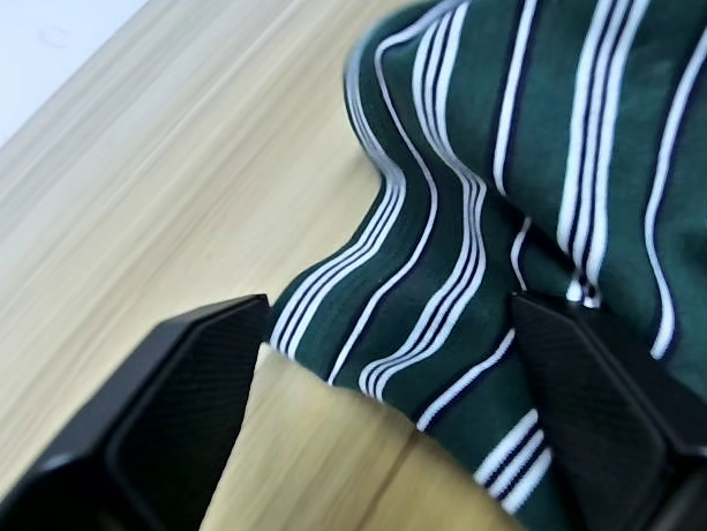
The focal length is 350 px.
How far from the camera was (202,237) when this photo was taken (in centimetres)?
17.7

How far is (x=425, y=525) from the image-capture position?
83mm

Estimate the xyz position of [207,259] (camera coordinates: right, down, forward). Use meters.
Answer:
(-0.069, -0.003, 0.167)

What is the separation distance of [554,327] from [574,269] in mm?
21

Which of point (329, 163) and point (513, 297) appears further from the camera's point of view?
point (329, 163)

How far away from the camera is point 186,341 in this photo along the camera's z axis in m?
0.063

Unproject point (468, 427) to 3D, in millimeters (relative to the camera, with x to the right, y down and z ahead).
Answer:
(28, 39, 82)

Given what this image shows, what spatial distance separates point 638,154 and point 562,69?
2.4 cm

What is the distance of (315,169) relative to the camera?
6.59 inches

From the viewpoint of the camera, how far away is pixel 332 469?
0.097 meters

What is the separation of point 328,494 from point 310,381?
0.107 ft

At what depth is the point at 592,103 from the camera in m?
0.076

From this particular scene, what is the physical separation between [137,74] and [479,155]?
0.346 m

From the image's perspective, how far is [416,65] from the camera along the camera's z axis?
0.095 m

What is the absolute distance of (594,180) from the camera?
7.7 centimetres

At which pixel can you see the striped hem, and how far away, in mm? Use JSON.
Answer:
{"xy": [410, 303], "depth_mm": 108}

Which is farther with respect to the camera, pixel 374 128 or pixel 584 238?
pixel 374 128

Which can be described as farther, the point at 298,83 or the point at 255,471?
the point at 298,83
